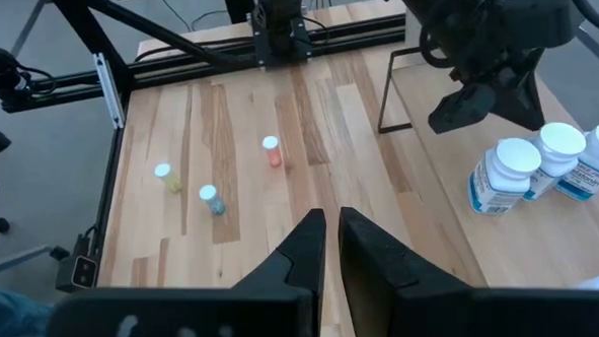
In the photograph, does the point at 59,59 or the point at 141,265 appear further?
the point at 59,59

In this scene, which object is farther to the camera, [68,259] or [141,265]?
[141,265]

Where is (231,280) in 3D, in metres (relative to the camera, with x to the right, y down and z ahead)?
(-0.104, 0.172, 0.506)

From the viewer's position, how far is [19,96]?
75.0 cm

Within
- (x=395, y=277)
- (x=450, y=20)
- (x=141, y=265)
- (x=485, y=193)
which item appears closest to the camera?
(x=395, y=277)

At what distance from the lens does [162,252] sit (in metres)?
0.54

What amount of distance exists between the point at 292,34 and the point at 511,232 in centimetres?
59.1

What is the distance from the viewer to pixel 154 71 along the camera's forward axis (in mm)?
788

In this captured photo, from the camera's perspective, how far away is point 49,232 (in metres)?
1.62

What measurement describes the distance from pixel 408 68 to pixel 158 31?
502 millimetres

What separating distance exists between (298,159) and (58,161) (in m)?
1.87

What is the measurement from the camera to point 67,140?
1.96 meters

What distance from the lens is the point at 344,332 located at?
44.9 cm

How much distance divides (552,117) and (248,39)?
2.149 feet

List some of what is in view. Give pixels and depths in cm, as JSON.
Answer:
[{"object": "pale blue vial", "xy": [211, 201], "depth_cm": 53.1}, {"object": "yellowish vial", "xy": [165, 177], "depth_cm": 56.1}, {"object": "reddish-pink vial", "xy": [273, 151], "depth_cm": 57.1}]

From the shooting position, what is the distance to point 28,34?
8.825 feet

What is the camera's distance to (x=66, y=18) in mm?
600

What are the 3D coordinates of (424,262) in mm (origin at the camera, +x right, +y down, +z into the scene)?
(26, 20, 70)
